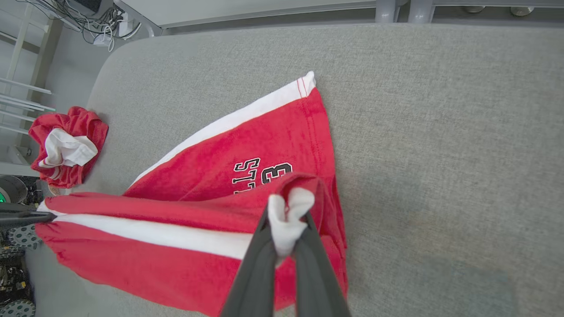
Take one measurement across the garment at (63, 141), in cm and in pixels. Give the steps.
Real size ≈ 14.4 cm
Edges: (45, 181), (80, 107)
Size in pixels = √((80 - 45)² + (181 - 107)²) = 82 px
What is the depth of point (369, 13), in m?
0.476
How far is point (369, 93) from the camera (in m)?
0.167
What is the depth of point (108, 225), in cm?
18.6
